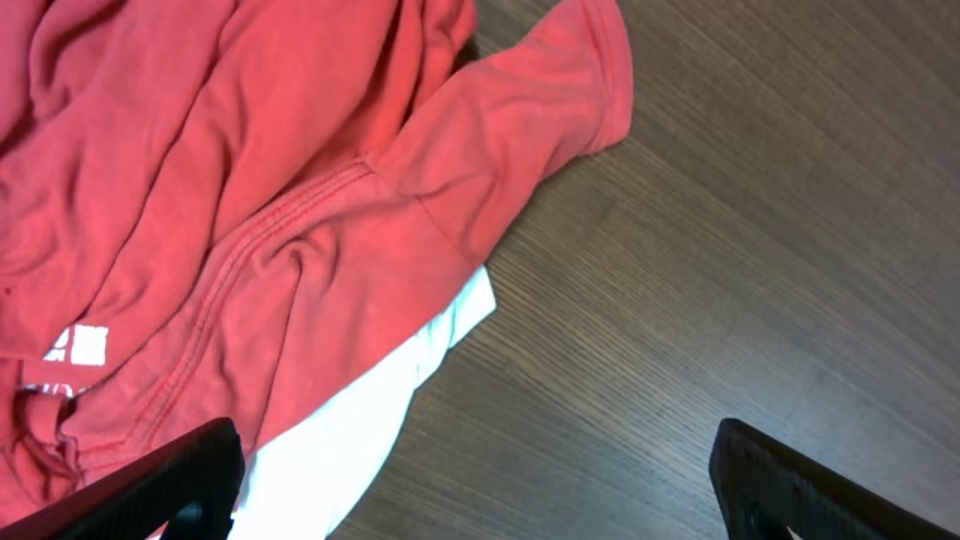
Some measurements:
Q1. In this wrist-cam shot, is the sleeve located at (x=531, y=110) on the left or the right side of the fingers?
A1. Right

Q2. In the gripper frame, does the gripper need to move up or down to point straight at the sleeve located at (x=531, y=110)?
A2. Up

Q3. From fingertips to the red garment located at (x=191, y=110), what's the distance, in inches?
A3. 6.1 in

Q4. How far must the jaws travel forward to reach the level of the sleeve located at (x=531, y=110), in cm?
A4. 14.4 cm

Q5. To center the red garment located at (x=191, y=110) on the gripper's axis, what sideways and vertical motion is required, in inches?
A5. 4.0 in left and 1.9 in up

